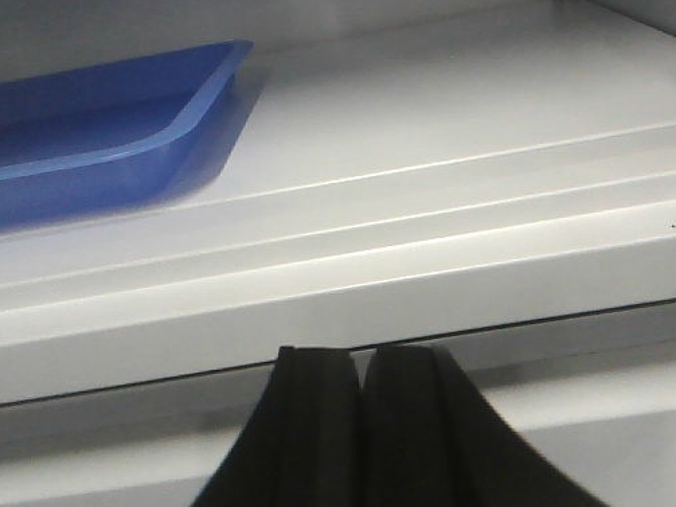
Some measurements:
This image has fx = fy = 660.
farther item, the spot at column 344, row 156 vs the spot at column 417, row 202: the spot at column 344, row 156
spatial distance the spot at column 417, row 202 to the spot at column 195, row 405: 11cm
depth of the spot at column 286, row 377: 11cm
